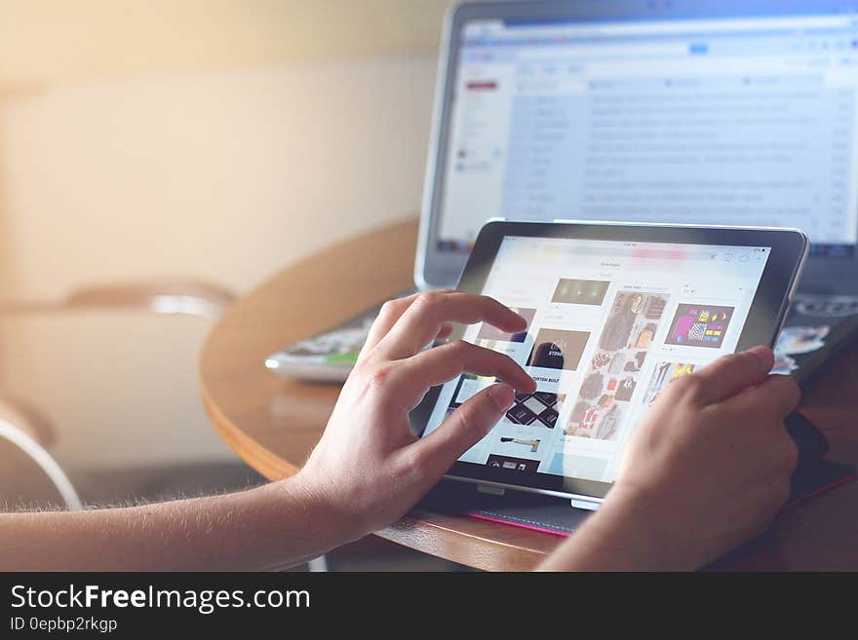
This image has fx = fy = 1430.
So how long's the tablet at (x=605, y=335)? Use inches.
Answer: Roughly 9.3 inches.
